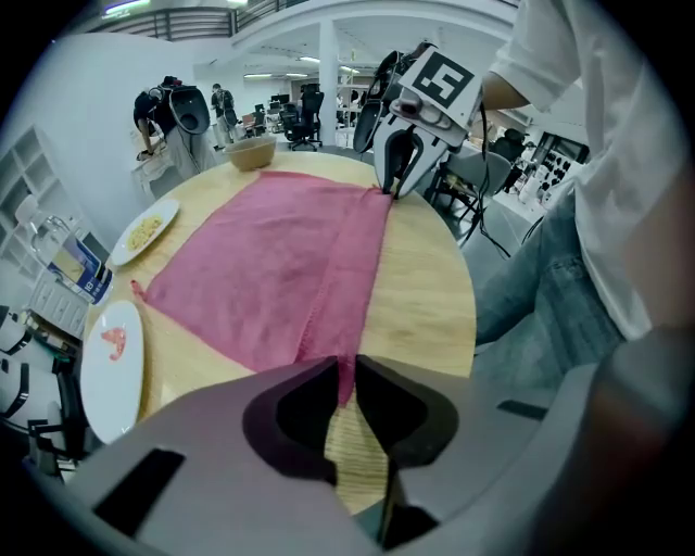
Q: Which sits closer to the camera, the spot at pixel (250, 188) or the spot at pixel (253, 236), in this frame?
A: The spot at pixel (253, 236).
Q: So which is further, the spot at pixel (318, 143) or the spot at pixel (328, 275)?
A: The spot at pixel (318, 143).
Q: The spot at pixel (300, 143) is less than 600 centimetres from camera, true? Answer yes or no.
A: Yes.
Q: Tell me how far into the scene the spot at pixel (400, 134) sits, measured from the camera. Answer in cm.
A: ~17.2 centimetres.
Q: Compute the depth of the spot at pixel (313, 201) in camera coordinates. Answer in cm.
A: ~21.3 centimetres.
